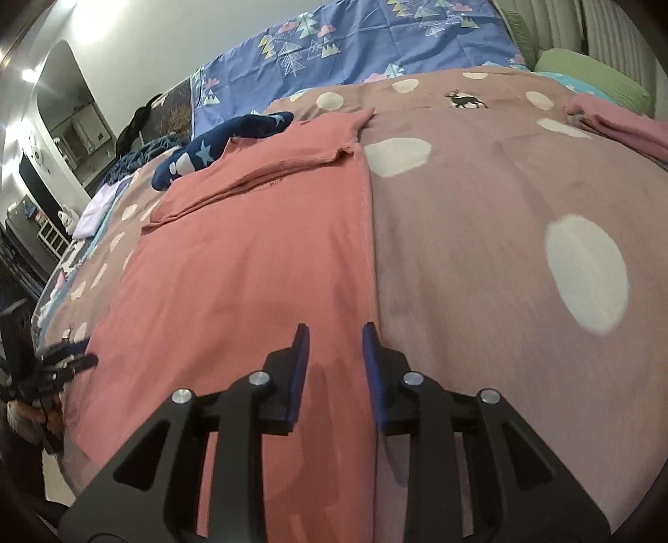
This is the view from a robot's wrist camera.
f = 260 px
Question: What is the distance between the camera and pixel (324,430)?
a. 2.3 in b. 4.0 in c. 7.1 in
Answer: b

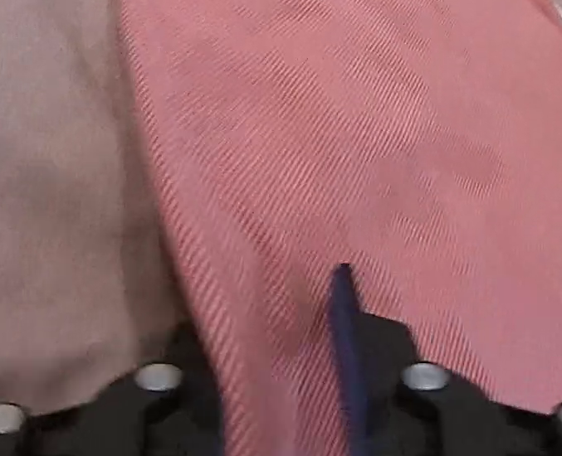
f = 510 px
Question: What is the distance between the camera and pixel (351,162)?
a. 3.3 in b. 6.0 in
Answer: b

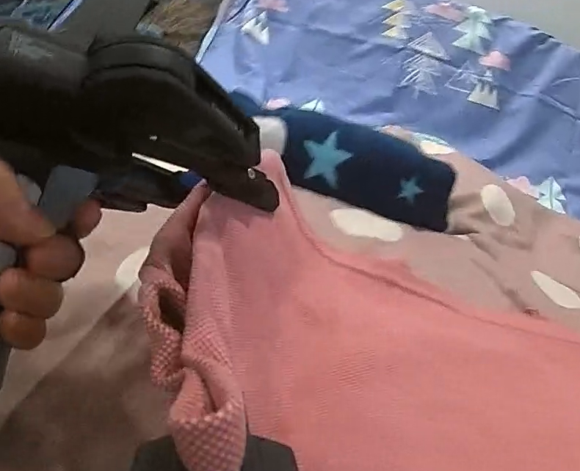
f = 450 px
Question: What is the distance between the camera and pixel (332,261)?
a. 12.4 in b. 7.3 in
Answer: a

